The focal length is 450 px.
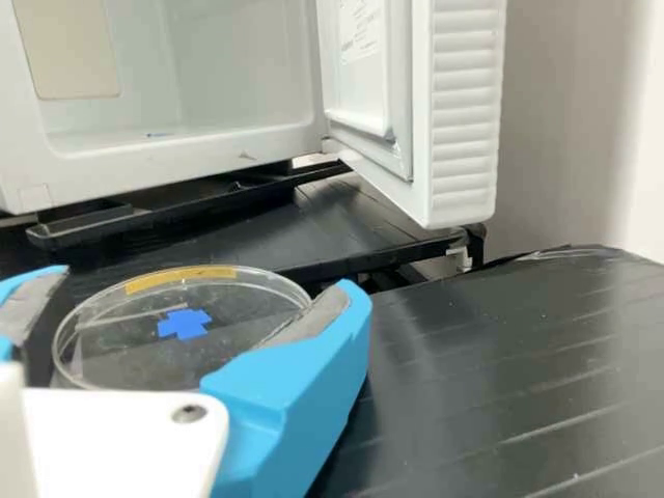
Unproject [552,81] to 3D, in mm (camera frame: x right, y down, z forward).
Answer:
(147, -114, 311)

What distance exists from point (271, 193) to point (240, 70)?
228mm

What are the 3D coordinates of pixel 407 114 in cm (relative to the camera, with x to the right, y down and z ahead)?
(3.4, -6.4, 21.6)

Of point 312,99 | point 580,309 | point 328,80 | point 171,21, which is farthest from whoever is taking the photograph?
point 171,21

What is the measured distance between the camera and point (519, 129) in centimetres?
34.2

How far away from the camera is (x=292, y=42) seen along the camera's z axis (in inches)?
19.63

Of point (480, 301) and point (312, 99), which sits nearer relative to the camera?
point (480, 301)

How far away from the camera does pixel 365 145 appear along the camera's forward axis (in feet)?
1.053

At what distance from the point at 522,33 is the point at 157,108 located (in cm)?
51.8

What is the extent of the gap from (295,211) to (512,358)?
29.2 cm

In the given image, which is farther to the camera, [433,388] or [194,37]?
[194,37]

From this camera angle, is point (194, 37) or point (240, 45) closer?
point (240, 45)

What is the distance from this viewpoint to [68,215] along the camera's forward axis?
0.352m

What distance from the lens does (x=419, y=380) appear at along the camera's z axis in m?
0.146

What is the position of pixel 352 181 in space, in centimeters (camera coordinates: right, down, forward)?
(1.8, -7.8, 51.7)

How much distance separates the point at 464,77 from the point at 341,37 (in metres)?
0.208

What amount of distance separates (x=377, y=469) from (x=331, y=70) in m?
0.397

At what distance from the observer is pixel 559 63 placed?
30.3cm

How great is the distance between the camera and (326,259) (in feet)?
0.995

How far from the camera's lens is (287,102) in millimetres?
525

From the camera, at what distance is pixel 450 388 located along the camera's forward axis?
0.466ft

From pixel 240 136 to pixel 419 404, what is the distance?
364 mm

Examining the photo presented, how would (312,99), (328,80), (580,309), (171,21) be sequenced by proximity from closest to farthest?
(580,309)
(328,80)
(312,99)
(171,21)
